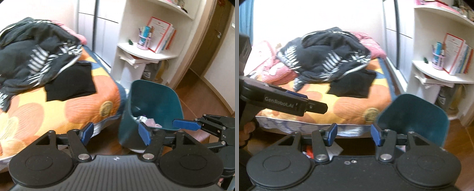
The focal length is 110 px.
Q1. Which sits further from the lens, the teal bin at (x=152, y=101) or the bed at (x=59, y=111)? Answer in JSON.
A1. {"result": "teal bin"}

Q2. dist the bed at (x=59, y=111) to pixel (x=172, y=130)? I need it in millimetres. Answer in JSON.
A2. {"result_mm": 407}

Q3. What's the length of the vector from the teal bin at (x=152, y=101) to pixel (x=166, y=38)? I need it in millimetres. Answer in JSON.
A3. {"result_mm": 540}

Q4. Which is closer to the camera if you compare pixel (x=162, y=76) and pixel (x=106, y=150)? Answer in JSON.
A4. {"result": "pixel (x=106, y=150)"}

